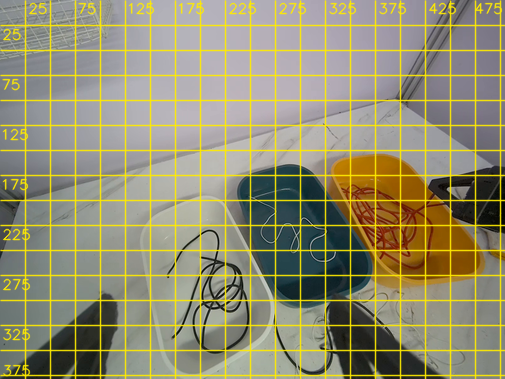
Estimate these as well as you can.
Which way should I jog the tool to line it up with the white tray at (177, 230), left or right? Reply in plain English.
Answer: Left, that's it.
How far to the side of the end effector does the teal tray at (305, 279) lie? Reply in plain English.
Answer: About 143 millimetres right.
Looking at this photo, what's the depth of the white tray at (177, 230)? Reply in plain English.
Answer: Close to 435 millimetres.
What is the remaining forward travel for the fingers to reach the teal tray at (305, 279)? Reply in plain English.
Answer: Around 202 millimetres to go.
